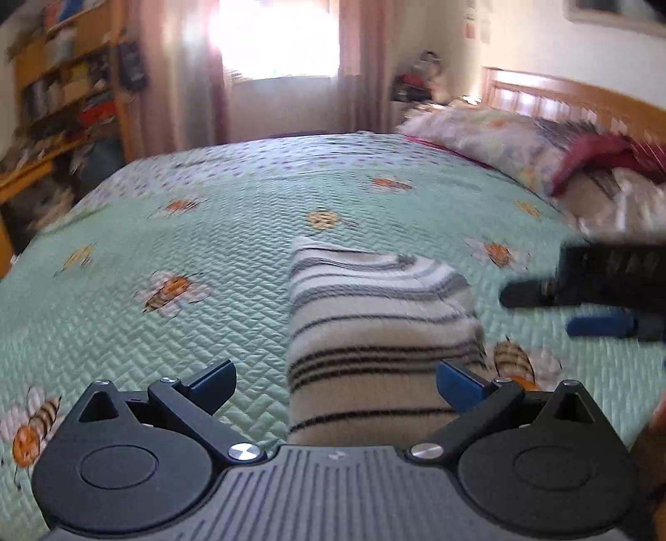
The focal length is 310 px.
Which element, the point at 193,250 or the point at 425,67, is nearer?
the point at 193,250

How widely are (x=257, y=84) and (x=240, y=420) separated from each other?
8.176 feet

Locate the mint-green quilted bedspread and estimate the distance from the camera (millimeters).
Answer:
[233, 232], 578 millimeters

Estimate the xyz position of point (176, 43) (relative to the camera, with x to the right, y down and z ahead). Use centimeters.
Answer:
(-117.0, -176.0, 150.1)

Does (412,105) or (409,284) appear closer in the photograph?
(409,284)

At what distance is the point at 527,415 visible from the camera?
3.16 inches

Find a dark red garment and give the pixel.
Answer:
[600, 158]

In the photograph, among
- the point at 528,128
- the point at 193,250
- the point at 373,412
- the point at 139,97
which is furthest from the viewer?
the point at 139,97

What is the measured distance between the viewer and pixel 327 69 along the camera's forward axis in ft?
7.051

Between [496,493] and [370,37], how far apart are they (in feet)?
8.939

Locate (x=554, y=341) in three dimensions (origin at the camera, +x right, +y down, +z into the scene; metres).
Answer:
(0.284, 0.071, 0.333)

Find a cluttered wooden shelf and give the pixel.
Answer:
(67, 83)

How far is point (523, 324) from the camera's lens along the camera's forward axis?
36.4 centimetres

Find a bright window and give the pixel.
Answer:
(274, 37)

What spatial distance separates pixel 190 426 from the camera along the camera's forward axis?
6.8cm

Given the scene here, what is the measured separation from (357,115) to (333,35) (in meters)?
0.741

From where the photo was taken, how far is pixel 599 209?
57.1 centimetres

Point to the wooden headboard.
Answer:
(574,96)

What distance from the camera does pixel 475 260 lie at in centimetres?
49.6

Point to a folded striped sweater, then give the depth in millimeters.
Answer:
[374,333], 258 millimeters

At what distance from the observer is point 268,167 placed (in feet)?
3.267

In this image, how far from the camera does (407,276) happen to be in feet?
1.165

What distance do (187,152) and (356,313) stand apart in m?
1.493
